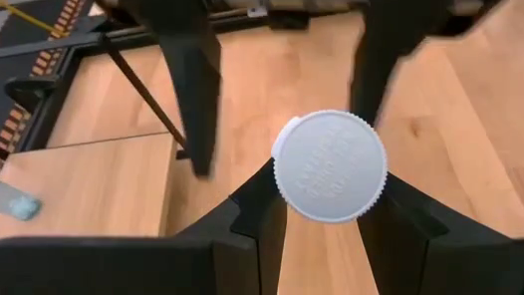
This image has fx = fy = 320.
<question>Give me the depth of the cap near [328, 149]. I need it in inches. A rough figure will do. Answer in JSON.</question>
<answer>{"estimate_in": 3}</answer>
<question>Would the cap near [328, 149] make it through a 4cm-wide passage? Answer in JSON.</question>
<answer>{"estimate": true}</answer>
